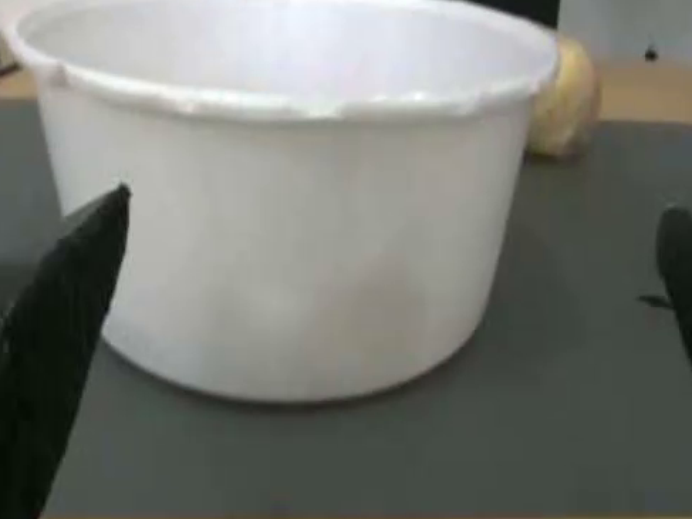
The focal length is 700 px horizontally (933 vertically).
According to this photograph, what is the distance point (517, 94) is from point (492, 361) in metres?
0.090

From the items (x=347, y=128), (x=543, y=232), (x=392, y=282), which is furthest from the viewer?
(x=543, y=232)

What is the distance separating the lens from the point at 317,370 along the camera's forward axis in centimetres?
23.6

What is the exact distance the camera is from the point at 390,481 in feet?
0.734

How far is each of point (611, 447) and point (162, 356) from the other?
0.159 meters

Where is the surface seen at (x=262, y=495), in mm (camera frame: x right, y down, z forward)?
(-26, 55, 215)

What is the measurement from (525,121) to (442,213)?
0.047 meters

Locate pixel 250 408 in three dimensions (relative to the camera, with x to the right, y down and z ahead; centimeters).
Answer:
(-3.4, 3.9, 24.4)

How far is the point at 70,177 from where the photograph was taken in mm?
239

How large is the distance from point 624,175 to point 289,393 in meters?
0.313

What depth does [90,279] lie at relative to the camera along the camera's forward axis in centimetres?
11.0

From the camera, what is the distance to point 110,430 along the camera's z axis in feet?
0.754

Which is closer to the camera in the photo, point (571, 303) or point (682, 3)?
point (571, 303)

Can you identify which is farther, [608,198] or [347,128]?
[608,198]

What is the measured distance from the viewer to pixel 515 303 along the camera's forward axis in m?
0.316

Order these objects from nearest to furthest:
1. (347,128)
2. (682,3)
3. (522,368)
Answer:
(347,128)
(522,368)
(682,3)

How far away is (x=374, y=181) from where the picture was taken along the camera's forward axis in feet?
0.683

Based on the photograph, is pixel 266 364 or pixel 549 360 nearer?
pixel 266 364

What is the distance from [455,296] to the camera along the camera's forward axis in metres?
0.256

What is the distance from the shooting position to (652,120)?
57.7 centimetres

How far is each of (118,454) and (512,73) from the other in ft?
0.662

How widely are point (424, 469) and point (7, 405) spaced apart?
16.2cm

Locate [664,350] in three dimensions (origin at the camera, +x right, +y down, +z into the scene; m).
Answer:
(0.134, 0.028, 0.290)
